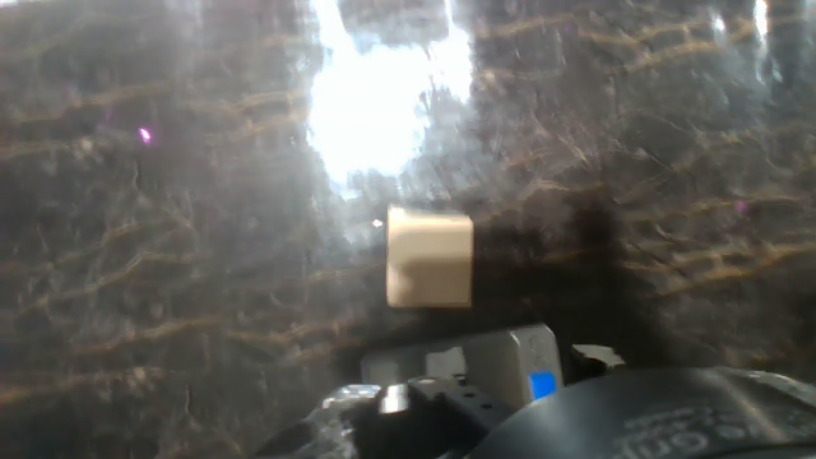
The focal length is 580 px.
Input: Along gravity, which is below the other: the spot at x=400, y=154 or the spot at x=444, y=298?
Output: the spot at x=400, y=154
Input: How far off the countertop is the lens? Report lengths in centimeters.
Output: 37.4 centimetres
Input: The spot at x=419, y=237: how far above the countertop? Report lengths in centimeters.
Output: 4.6 centimetres
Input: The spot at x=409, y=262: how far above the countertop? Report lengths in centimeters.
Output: 4.7 centimetres
